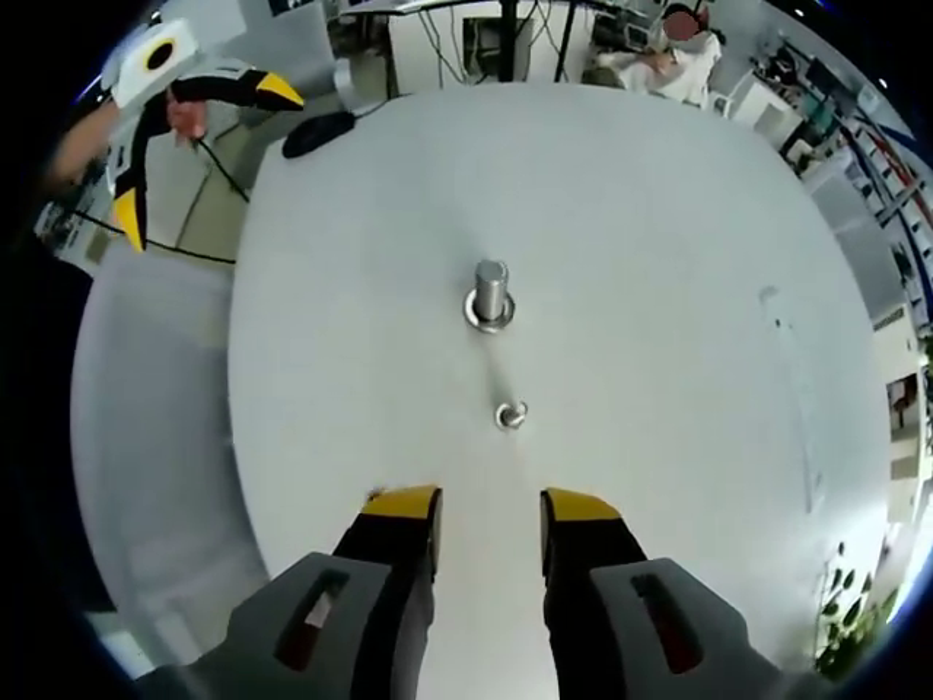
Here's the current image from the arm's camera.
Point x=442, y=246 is 0.0 inches above the table.
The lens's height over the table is 8.6 inches.
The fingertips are 3.2 inches off the table.
